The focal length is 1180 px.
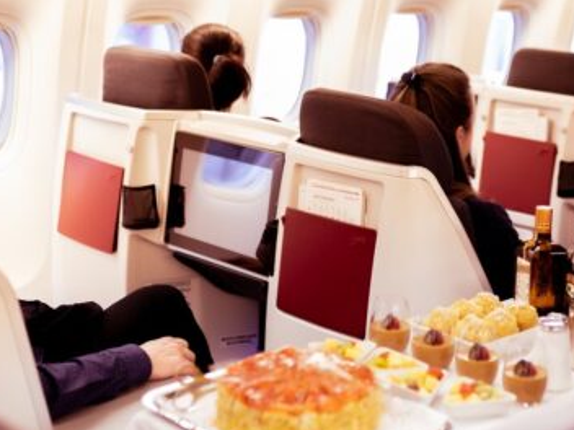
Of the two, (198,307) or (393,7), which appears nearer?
(198,307)

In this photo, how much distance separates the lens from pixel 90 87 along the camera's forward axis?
630 cm

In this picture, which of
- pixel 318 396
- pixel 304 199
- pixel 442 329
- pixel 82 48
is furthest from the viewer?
pixel 82 48

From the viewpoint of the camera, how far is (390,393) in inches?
89.4

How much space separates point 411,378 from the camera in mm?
2304

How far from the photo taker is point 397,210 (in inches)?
125

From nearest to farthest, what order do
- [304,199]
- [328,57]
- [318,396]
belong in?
[318,396], [304,199], [328,57]

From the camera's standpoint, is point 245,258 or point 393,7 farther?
point 393,7

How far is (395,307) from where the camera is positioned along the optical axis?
102 inches

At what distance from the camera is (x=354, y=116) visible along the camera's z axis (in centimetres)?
329

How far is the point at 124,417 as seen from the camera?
9.40 feet

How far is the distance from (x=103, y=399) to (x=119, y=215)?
4.87ft

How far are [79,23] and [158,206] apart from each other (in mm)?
2253

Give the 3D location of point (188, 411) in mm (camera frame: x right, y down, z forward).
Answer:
(-178, 358, 2213)

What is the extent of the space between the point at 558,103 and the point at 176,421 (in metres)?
3.32

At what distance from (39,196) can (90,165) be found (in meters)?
2.00

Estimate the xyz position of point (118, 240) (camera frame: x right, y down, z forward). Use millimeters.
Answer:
(-606, 89, 4356)

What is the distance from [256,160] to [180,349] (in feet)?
2.72

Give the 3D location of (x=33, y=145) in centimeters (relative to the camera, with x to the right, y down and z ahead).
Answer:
(-132, -37, 630)

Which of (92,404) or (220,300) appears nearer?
(92,404)

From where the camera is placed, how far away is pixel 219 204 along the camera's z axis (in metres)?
4.00

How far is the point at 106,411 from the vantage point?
9.55 ft

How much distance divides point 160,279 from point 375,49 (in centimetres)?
414
